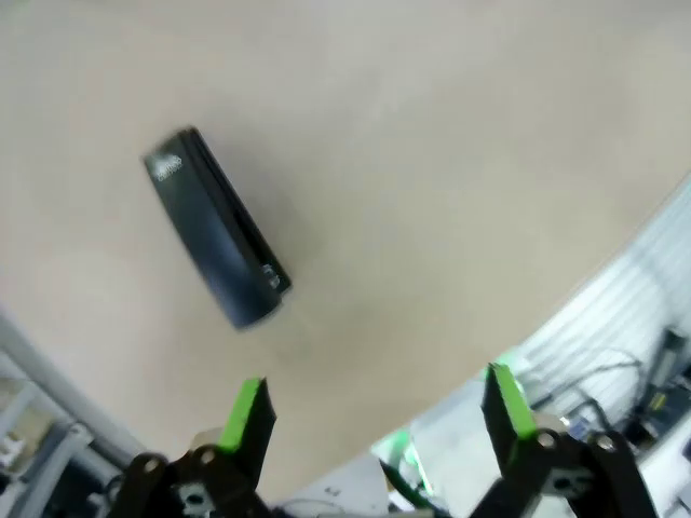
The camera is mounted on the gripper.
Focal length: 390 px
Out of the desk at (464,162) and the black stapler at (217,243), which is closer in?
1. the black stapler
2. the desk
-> 1
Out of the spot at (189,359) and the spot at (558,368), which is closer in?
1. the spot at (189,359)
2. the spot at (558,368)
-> 1
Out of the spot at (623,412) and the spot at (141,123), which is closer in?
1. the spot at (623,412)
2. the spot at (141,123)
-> 2
